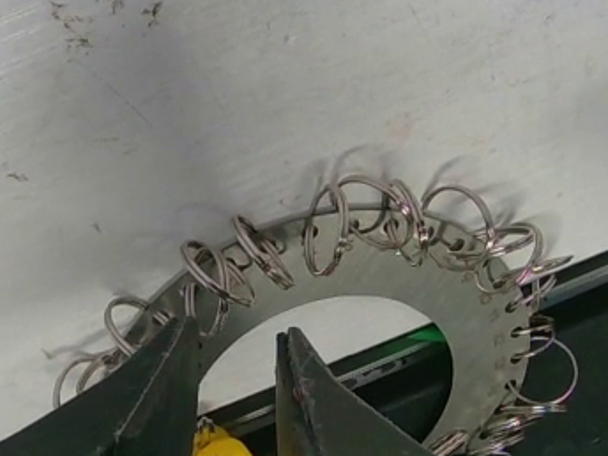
Question: From the viewpoint of this shot, is point column 48, row 167 under 300 mm away?
Answer: yes

Question: Hey, which is nearer the camera, point column 271, row 281 or point column 340, row 389?
Answer: point column 340, row 389

Question: the depth at point column 531, row 175 (millimetres)? Just the number.
Answer: 196

